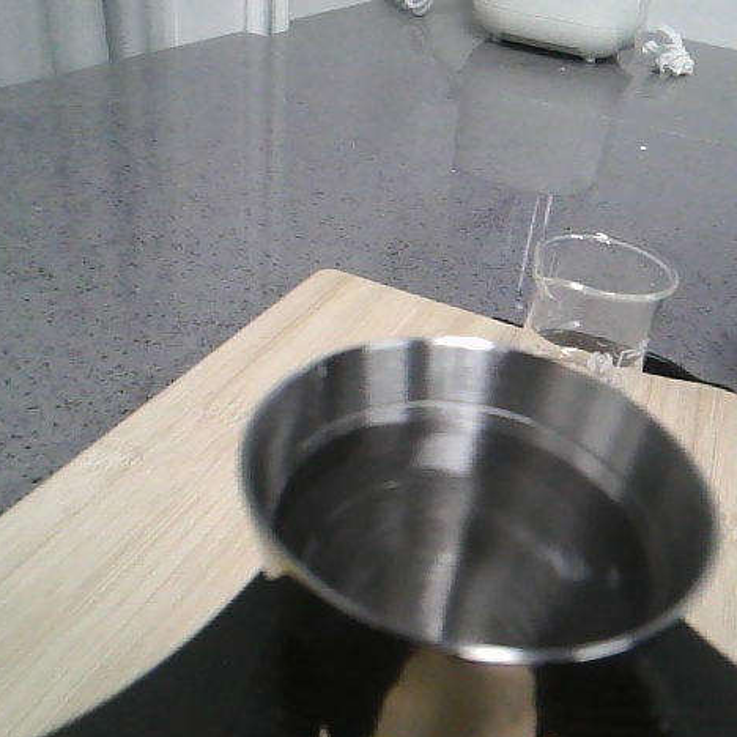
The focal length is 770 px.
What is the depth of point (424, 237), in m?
0.452
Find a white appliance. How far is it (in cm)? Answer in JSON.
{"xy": [592, 30], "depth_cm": 92.3}
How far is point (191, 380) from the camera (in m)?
0.274
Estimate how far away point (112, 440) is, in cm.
24.1
